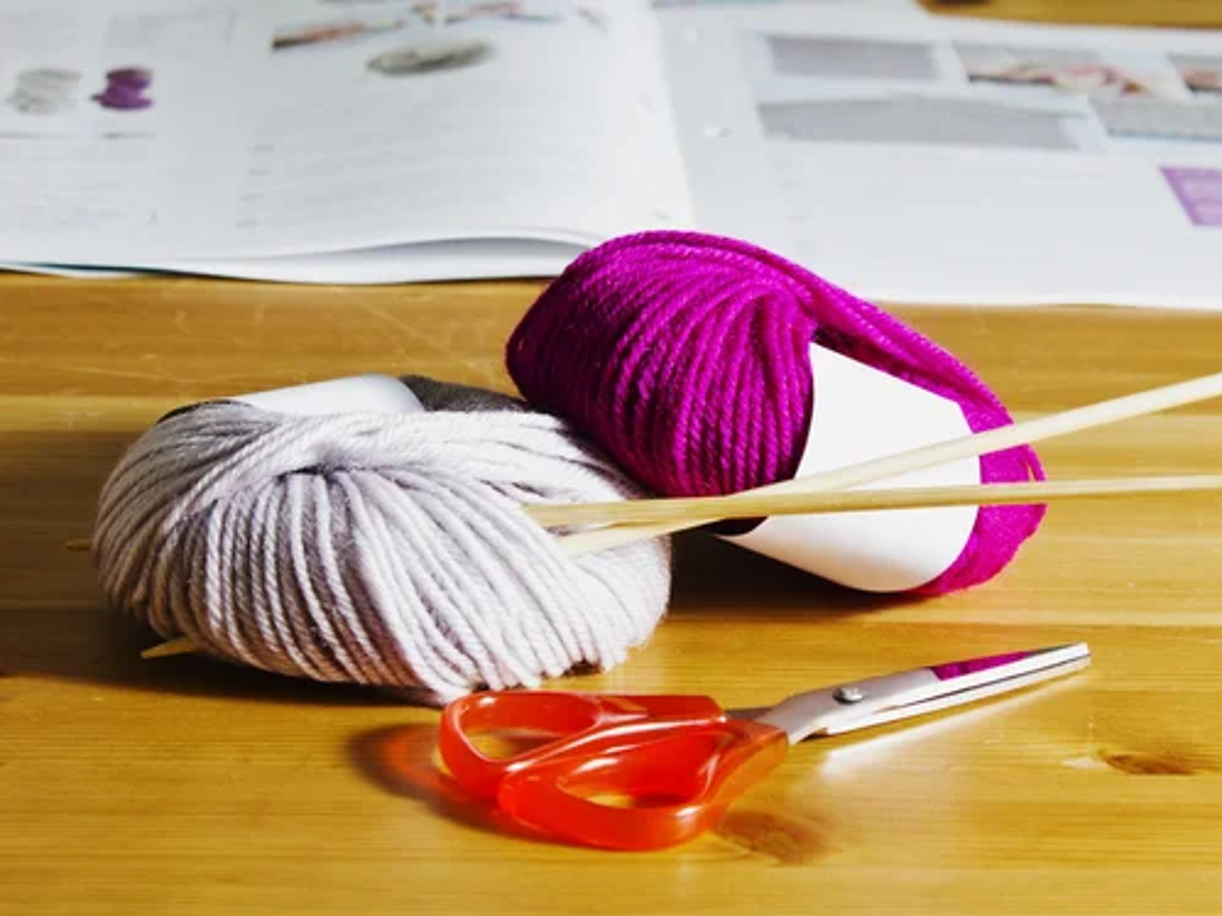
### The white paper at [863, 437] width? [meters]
0.049 m

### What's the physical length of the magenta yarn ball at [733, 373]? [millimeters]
119 mm

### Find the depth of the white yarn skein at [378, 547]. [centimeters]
67.0 cm

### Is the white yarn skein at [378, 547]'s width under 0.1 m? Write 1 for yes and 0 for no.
1

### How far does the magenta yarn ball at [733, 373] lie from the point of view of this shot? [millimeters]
700 mm

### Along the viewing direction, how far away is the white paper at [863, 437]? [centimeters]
71.1 cm

